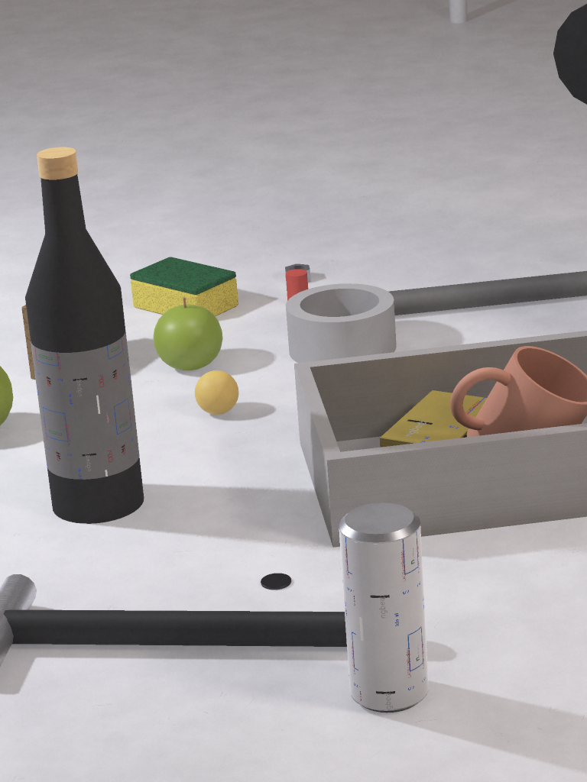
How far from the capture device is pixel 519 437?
5.077ft

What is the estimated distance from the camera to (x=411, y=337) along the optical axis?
1.956 meters

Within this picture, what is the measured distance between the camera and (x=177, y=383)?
1889mm

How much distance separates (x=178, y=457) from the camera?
68.41 inches

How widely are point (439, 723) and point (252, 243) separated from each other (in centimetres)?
100.8

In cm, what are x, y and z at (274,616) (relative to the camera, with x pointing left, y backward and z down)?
(1.3, -141.9, 15.9)

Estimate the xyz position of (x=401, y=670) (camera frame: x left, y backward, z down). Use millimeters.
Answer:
(-71, -1325, 184)

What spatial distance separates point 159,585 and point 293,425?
29.9 cm

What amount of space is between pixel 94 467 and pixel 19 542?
0.084 m

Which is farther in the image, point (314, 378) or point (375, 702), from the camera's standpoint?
point (314, 378)

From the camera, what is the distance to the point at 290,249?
2.220m

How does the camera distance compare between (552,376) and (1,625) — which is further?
(552,376)

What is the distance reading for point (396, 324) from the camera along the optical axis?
78.37 inches

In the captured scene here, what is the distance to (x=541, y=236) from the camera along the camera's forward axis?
2.202 metres

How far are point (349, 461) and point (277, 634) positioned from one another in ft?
0.583

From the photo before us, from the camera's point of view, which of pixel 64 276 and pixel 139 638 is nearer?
pixel 139 638

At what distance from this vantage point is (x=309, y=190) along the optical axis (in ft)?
7.918
